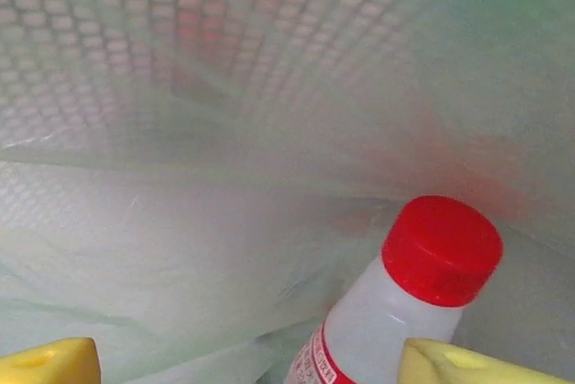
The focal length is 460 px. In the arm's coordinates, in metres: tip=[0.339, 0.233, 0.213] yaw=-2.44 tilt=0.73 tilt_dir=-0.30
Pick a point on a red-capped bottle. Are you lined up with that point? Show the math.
Red-capped bottle: at (373, 349)
Where the gripper would land if lowered vertically: (341, 318)
Offset right in the picture ≈ 0.011 m
Offset up in the picture ≈ -0.010 m
Picture right, in the arm's axes = (cos(yaw), sin(yaw)) = (cos(-2.44), sin(-2.44)) = (-0.764, -0.645)
Picture up, in the arm's axes = (-sin(yaw), cos(yaw)) = (0.645, -0.764)
Move = offset right × picture right + offset up × picture up = 0.011 × (-0.764, -0.645) + (-0.010) × (0.645, -0.764) = (-0.015, 0.001) m
Goal = tip + move = (0.339, 0.233) + (-0.015, 0.001) = (0.324, 0.234) m
Distance to move = √((-0.015)² + 0.001²) = 0.015 m
Lined up (within 0.02 m)? 0.015 < 0.02, so yes
